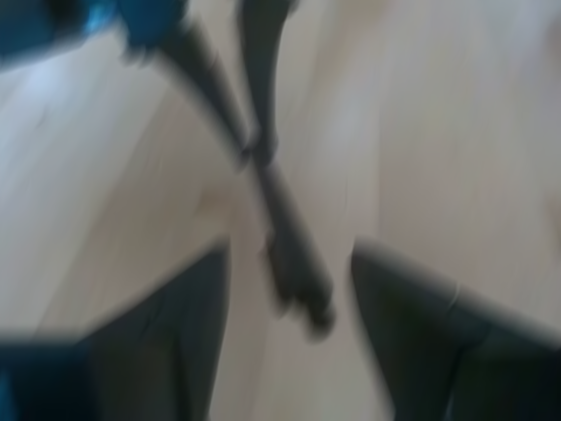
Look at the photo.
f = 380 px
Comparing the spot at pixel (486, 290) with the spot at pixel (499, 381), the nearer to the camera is the spot at pixel (499, 381).
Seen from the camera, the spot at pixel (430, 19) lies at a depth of three hundred forty-seven millimetres.
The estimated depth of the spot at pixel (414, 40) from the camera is three hundred twenty-two millimetres.
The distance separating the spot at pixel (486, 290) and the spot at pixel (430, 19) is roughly two hundred sixty-seven millimetres.
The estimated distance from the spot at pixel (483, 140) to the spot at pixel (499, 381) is two hundred thirty-two millimetres.
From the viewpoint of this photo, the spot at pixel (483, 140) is two hundred fifty-two millimetres away.
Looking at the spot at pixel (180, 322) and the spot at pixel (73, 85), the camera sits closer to the spot at pixel (180, 322).
